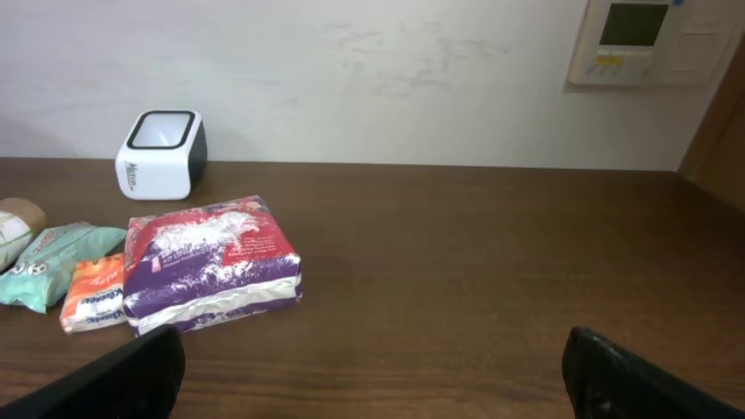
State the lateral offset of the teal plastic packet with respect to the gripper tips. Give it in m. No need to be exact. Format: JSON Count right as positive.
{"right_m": -0.27}
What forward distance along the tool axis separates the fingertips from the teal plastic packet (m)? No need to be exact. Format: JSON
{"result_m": 0.17}
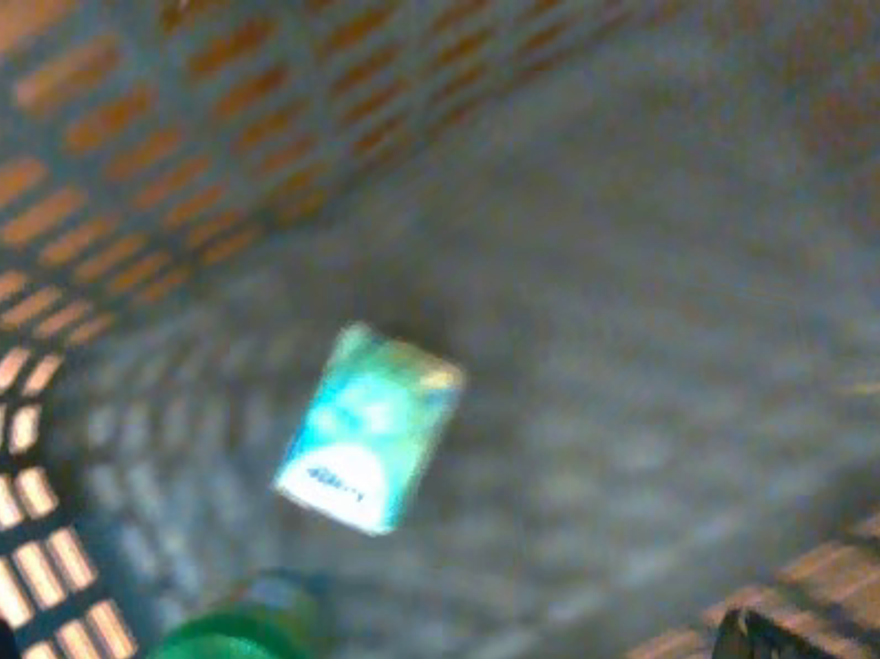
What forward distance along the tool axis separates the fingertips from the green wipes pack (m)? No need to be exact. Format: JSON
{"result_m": 0.19}
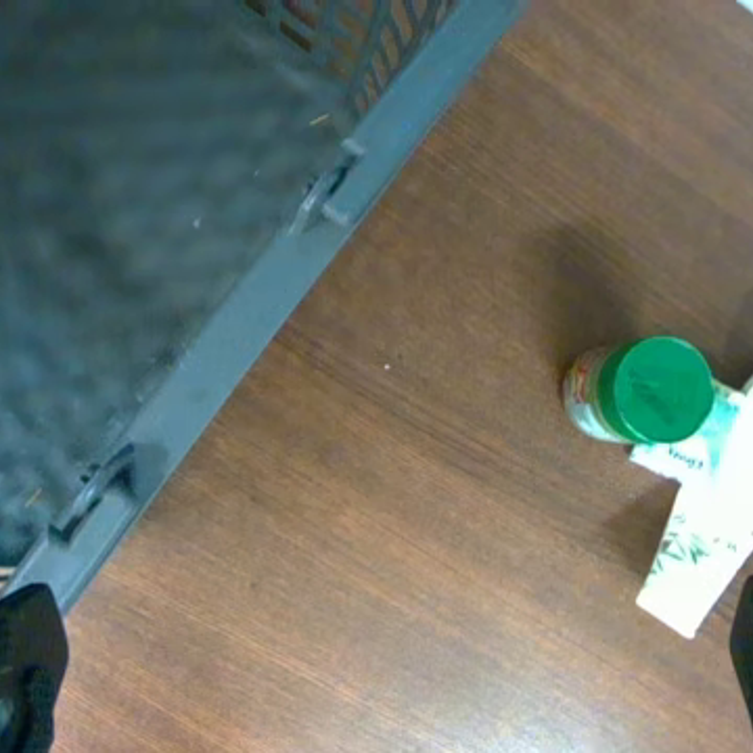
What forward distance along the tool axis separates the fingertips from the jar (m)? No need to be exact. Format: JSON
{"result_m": 0.29}
